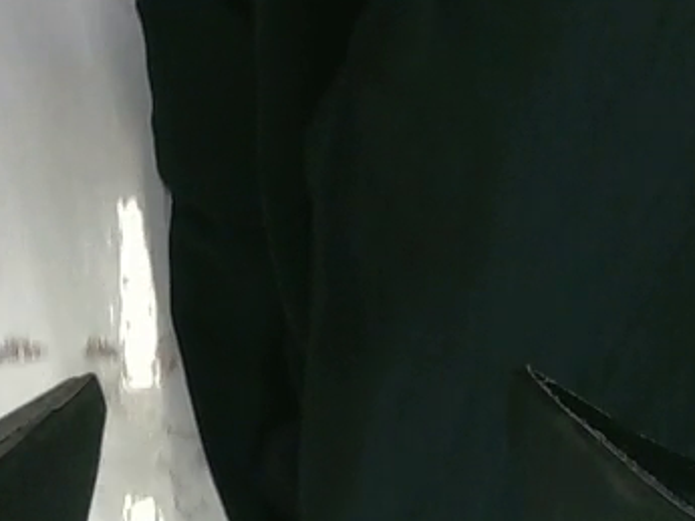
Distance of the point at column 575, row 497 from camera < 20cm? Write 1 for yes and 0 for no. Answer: 1
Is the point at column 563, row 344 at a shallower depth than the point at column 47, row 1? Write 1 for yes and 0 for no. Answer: 0
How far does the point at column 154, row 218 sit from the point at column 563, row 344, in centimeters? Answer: 12.1
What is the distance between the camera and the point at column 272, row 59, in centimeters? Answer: 15.5
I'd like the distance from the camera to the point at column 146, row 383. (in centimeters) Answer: 20.0
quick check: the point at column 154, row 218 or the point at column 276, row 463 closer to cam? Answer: point at column 154, row 218
